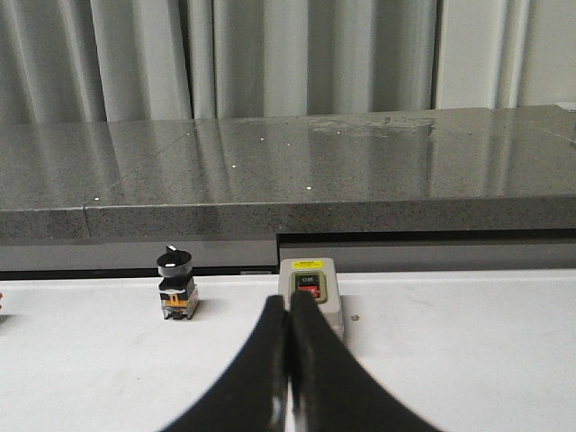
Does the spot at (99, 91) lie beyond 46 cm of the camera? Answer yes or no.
Yes
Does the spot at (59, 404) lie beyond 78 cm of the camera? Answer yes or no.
No
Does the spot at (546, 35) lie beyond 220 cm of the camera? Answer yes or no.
No
